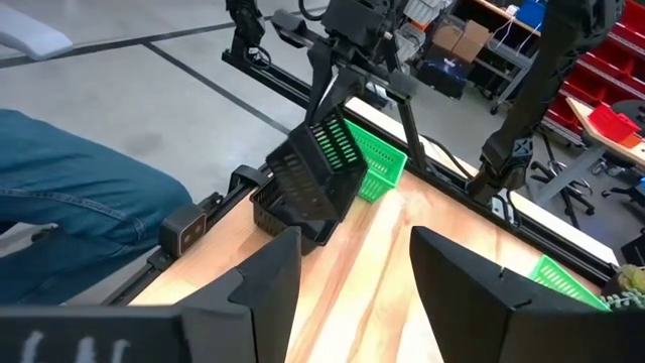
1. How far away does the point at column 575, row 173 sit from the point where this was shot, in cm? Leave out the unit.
227.8
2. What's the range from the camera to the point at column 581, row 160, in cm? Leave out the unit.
222.8
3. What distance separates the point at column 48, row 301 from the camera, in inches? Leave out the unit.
28.6
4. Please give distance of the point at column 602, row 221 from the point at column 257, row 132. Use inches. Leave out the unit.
115.2
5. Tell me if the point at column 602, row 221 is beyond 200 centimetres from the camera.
yes
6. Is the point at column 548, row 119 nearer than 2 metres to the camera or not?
no
